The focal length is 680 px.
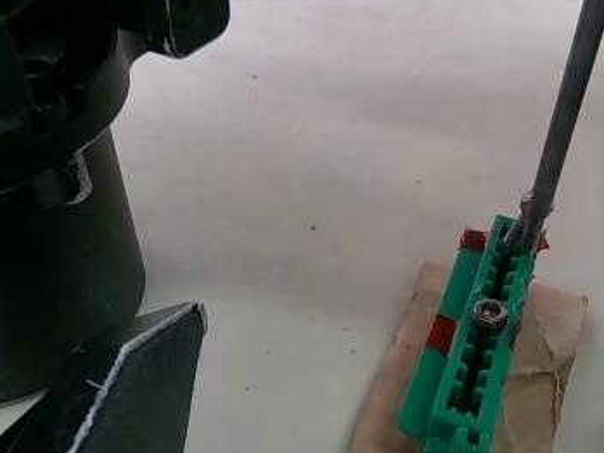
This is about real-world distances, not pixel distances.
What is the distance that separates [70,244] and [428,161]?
8.2cm

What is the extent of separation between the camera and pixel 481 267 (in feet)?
0.34

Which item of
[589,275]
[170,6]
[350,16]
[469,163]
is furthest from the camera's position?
[350,16]

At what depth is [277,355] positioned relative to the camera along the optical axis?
0.11 meters

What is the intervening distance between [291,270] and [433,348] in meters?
0.03

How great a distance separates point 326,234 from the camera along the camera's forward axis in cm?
13.3

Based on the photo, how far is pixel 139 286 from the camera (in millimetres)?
123

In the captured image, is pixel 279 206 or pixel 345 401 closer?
pixel 345 401

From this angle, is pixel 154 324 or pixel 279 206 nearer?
pixel 154 324

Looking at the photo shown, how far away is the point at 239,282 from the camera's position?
0.400 ft

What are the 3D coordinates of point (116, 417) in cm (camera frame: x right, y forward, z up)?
(-1.9, 7.0, -2.0)

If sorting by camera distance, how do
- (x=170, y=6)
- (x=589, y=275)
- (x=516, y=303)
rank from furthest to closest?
(x=589, y=275) > (x=516, y=303) > (x=170, y=6)

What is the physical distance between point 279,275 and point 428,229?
0.03 meters

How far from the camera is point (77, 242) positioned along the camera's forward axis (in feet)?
0.34

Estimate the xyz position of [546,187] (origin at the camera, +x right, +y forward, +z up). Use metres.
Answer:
(0.036, 0.097, 0.006)

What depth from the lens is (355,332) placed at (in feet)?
0.37

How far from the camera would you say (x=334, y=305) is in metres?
0.12

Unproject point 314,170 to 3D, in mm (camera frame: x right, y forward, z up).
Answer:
(3, 150, 12)

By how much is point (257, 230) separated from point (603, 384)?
69 mm

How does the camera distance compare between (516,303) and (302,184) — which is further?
(302,184)

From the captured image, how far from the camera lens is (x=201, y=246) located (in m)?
0.13

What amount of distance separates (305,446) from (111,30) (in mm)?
60

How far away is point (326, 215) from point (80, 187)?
5.3cm
